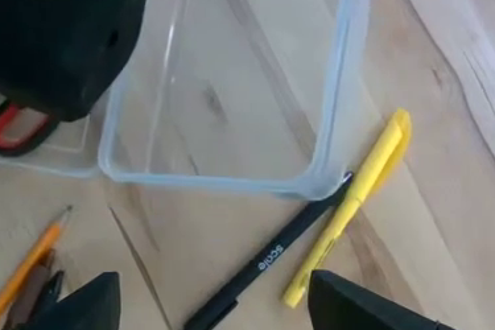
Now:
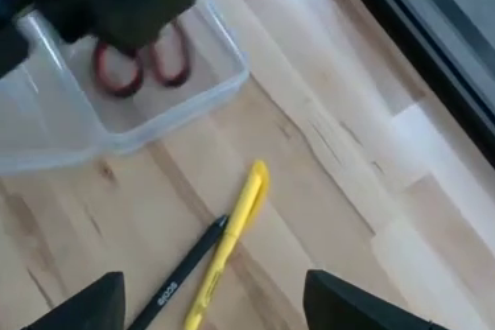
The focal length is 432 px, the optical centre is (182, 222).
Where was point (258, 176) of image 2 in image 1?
[398, 128]
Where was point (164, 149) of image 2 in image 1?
[286, 81]
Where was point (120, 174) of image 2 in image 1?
[229, 107]
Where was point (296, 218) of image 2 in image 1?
[433, 187]
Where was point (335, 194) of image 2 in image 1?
[487, 164]
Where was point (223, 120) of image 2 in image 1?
[363, 52]
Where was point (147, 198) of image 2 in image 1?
[258, 140]
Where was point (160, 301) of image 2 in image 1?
[261, 266]
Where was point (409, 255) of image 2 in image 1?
out of view
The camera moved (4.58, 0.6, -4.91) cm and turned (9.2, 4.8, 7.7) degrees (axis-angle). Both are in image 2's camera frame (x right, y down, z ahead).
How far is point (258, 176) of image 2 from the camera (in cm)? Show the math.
Same point in image 1: (398, 128)
Lens distortion: small
Without the rotation = (398, 128) rotated by (-9.2, -4.8, -7.7) degrees = (341, 177)
Shift in x = 341 - 258 = 83 px
Pixels from centre = 341 - 182 = 159 px
Depth = (focal length * move right - pixels from centre * move ahead) / shift = (432 * 4.58 - 159 * (-4.91)) / 83 = (1978.56 - (-780.69)) / 83 = 2759.25 / 83 = 33.2 cm
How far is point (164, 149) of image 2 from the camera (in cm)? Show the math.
Same point in image 1: (286, 81)
Lens distortion: small
Without the rotation = (286, 81) rotated by (-9.2, -4.8, -7.7) degrees = (231, 146)
Shift in x = 231 - 164 = 67 px
Pixels from centre = 231 - 182 = 49 px
Depth = (focal length * move right - pixels from centre * move ahead) / shift = (432 * 4.58 - 49 * (-4.91)) / 67 = (1978.56 - (-240.59)) / 67 = 2219.15 / 67 = 33.1 cm
